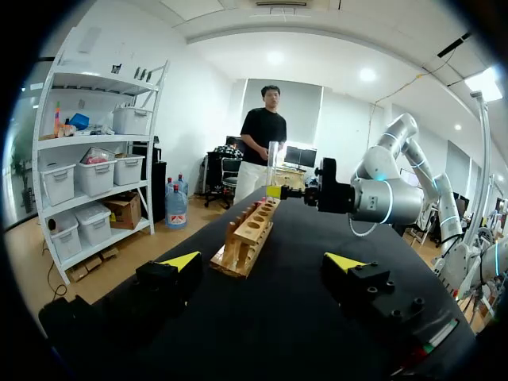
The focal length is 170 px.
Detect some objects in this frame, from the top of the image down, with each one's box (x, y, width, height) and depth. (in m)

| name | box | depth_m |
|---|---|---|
| black computer monitor | [284, 146, 17, 19] | 2.867 |
| black computer monitor | [299, 149, 18, 18] | 2.801 |
| office chair | [205, 152, 36, 58] | 2.141 |
| white storage bin | [114, 154, 30, 31] | 1.029 |
| blue water bottle | [166, 183, 21, 46] | 1.635 |
| brown cardboard box | [103, 192, 38, 37] | 1.086 |
| wooden test tube rack | [210, 199, 69, 80] | 0.231 |

